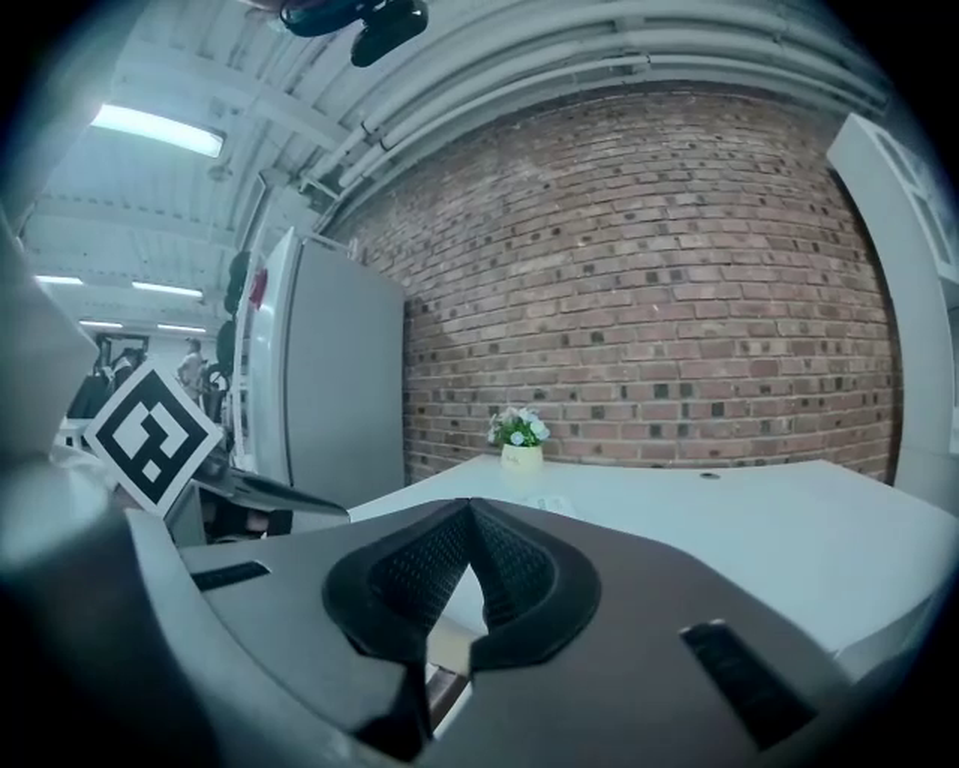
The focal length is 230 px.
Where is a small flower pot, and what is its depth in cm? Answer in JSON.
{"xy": [517, 459], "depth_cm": 62.1}
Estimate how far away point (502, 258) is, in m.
0.799
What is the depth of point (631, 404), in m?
0.599
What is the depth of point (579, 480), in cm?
53.9
